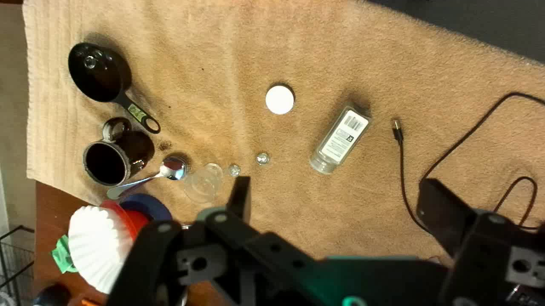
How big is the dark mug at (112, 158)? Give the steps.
Physical span ≈ 9.9 cm
Opposite edges: (95, 180), (136, 131)
Span in the image = √((136 - 95)² + (180 - 131)²) = 64 px
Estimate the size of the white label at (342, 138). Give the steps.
Physical span ≈ 7.1 cm
Opposite edges: (330, 157), (359, 114)
Span in the image = √((359 - 330)² + (157 - 114)²) = 52 px
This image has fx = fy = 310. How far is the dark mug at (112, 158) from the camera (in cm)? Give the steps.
Depth = focal length · physical span / span in the image = 310 · 9.9 / 64 = 48.0 cm
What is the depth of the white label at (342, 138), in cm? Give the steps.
Depth = focal length · physical span / span in the image = 310 · 7.1 / 52 = 42.3 cm
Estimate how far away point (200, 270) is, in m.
0.114
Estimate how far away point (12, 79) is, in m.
1.510
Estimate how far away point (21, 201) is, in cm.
179.8
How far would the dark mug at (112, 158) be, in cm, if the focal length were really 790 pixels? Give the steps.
Depth = focal length · physical span / span in the image = 790 · 9.9 / 64 = 122.2 cm
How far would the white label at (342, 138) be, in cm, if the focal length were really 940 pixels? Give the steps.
Depth = focal length · physical span / span in the image = 940 · 7.1 / 52 = 128.3 cm
